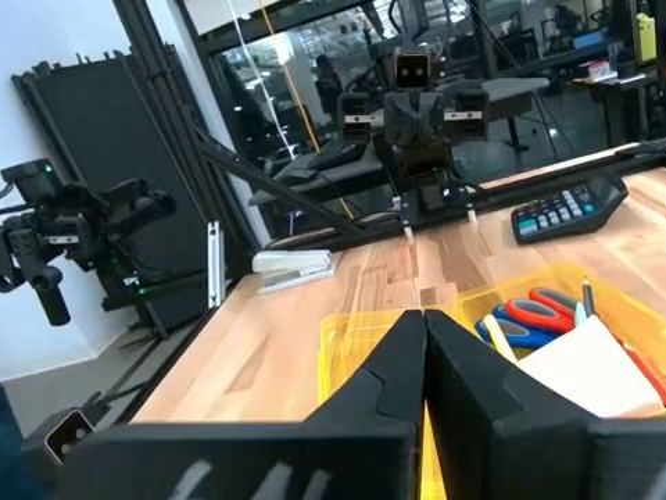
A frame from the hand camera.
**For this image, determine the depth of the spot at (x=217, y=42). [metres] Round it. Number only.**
3.7

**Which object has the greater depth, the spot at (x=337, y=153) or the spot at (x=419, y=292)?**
spot at (x=337, y=153)

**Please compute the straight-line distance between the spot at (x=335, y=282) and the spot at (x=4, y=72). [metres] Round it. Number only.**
3.2

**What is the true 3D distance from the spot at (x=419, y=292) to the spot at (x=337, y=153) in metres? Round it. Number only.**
0.8

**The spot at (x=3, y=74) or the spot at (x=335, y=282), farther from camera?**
spot at (x=3, y=74)

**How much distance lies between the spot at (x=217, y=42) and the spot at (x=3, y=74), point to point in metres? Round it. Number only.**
1.5

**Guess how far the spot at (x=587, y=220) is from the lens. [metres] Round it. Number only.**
0.5

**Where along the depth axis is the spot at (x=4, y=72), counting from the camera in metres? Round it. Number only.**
2.9

